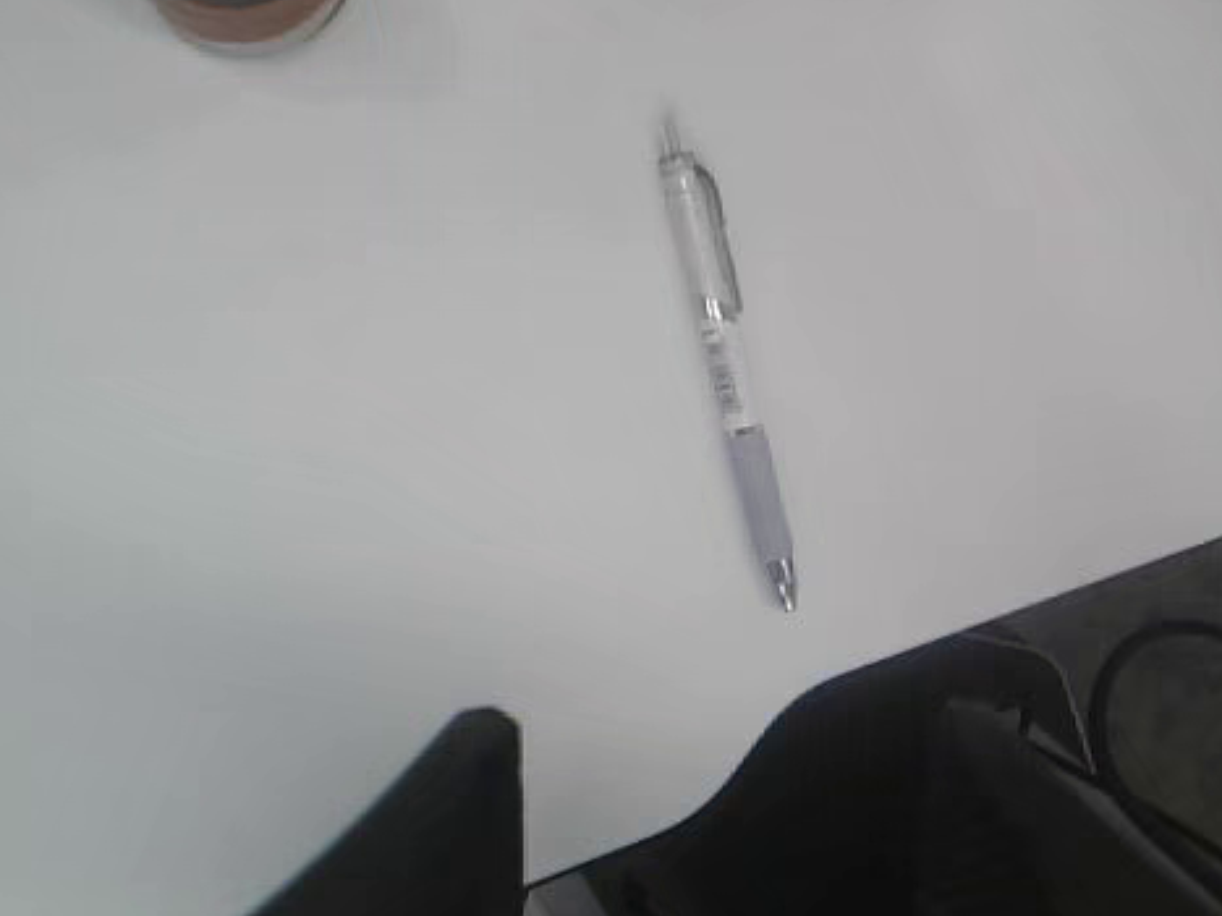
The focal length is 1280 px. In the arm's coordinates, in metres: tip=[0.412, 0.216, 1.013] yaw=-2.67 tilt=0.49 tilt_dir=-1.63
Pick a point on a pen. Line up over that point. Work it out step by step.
Pen: at (728, 380)
Going straight down, the gripper lands at: (483, 617)
Error right in the image ≈ 0.069 m
Error up in the image ≈ 0.068 m
Image right, in the arm's axes = (cos(yaw), sin(yaw)) = (cos(-2.67), sin(-2.67)) = (-0.891, -0.454)
Image up, in the arm's axes = (-sin(yaw), cos(yaw)) = (0.454, -0.891)
Move = error right * image right + error up * image up = 0.069 * (-0.891, -0.454) + 0.068 * (0.454, -0.891) = (-0.031, -0.092) m
Target = tip + move = (0.412, 0.216) + (-0.031, -0.092) = (0.381, 0.124) m
Length of the move = sqrt((-0.031)^2 + (-0.092)^2) = 0.097 m
Lined up before the move (within 0.02 m)? 0.097 >= 0.02, so no
